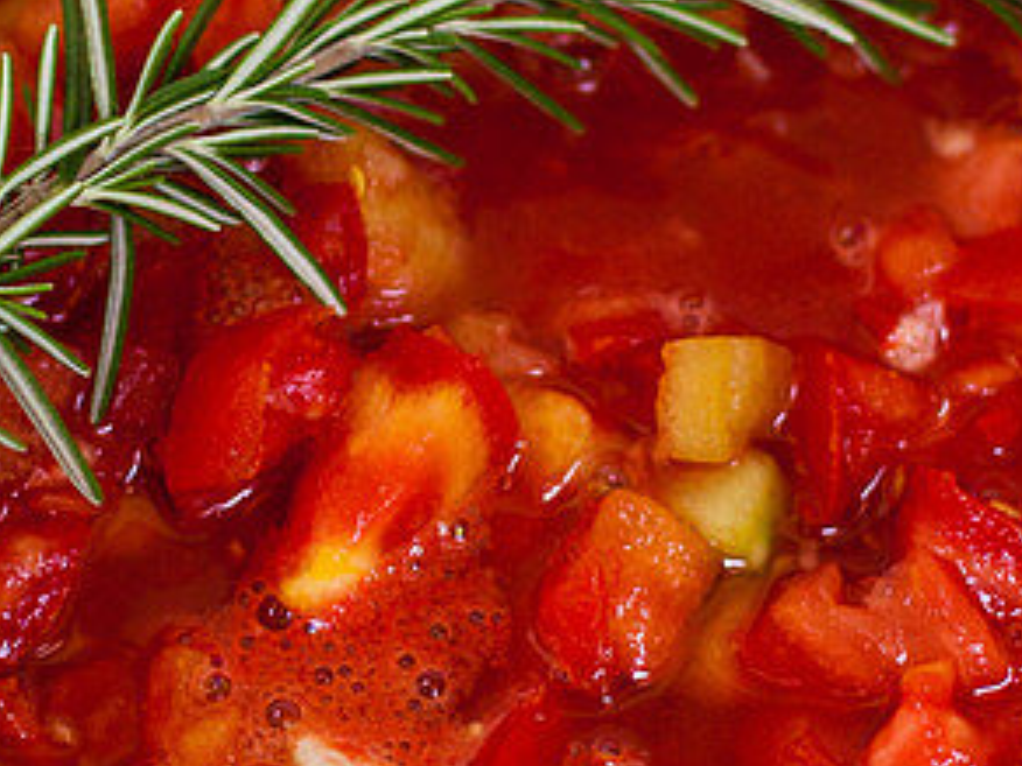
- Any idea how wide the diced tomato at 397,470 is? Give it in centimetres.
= 1.7
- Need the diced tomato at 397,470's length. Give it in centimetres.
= 3.0
